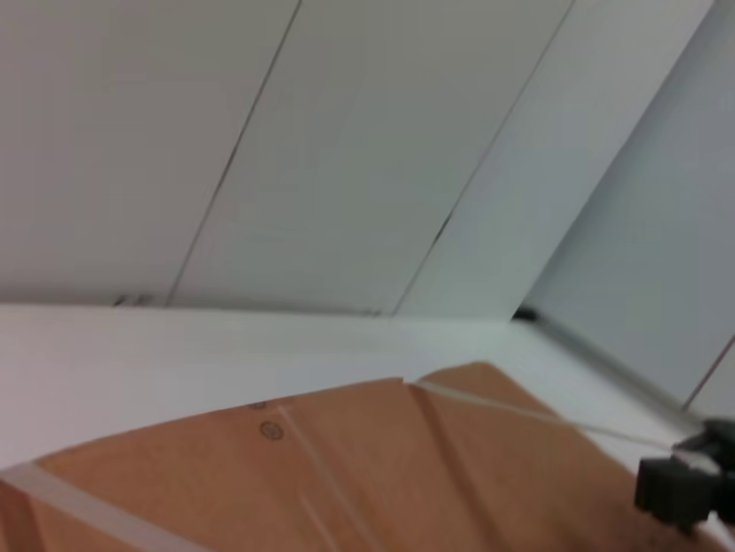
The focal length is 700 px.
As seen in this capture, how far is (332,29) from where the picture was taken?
1.868ft

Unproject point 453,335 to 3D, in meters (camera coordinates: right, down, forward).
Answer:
(0.122, 0.074, 0.914)

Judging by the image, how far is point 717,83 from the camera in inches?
37.75

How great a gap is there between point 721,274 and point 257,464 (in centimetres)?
76.0

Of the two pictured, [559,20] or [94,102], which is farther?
[559,20]

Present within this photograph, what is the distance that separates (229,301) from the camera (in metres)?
0.69

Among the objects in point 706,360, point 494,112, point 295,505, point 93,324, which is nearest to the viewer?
point 295,505

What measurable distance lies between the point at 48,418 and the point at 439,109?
17.79 inches

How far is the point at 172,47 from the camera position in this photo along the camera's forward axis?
508 millimetres

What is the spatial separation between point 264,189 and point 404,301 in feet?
0.95

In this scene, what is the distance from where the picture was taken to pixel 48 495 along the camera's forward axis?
369 millimetres

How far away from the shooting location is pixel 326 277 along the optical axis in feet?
2.46

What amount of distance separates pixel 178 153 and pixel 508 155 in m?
0.41

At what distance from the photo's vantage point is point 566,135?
0.86 metres

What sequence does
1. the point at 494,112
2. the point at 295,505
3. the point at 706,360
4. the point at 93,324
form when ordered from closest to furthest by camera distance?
the point at 295,505
the point at 93,324
the point at 494,112
the point at 706,360

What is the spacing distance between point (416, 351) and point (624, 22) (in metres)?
0.44

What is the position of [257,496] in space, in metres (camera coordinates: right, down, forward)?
(-0.063, 0.133, 0.432)

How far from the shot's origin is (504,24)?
2.235ft

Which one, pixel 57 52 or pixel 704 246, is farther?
pixel 704 246

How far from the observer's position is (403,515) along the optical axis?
471 mm

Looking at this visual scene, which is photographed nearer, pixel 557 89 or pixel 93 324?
pixel 93 324

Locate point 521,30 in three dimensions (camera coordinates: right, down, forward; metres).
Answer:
(0.161, -0.247, 0.701)

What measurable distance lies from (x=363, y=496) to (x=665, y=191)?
73.2 cm
